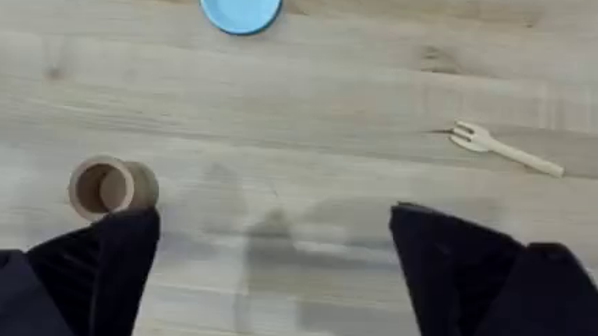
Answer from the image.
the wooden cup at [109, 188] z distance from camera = 46.9 centimeters
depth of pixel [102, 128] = 49.7 centimeters
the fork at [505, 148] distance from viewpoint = 51.1 centimeters
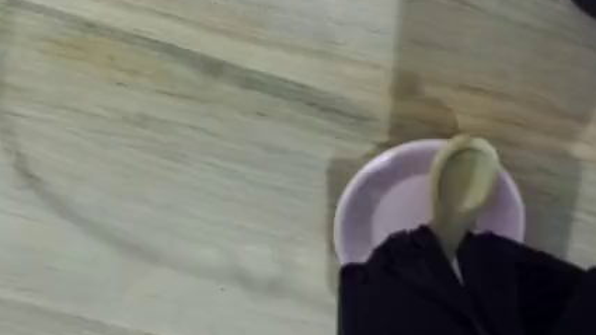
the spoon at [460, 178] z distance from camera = 20.3 centimeters
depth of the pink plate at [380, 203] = 21.0 centimeters
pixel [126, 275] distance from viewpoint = 23.9 centimeters
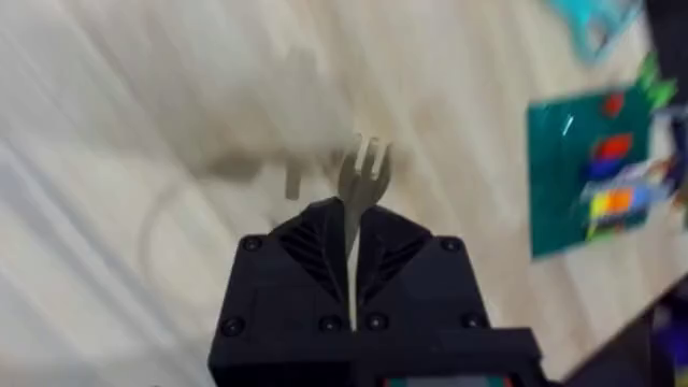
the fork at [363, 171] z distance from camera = 35.5 centimeters
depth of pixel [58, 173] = 28.6 centimeters
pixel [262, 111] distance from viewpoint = 32.0 centimeters
